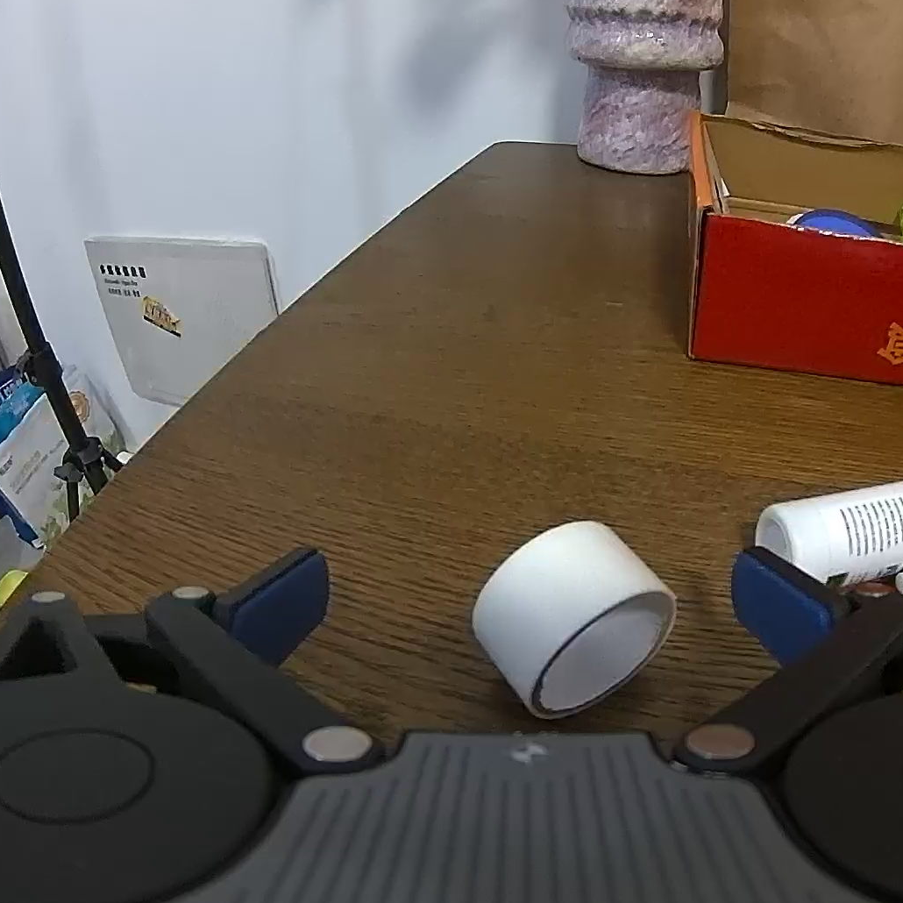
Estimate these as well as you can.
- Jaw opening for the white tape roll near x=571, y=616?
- 1.6 inches
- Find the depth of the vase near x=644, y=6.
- 16.8 inches
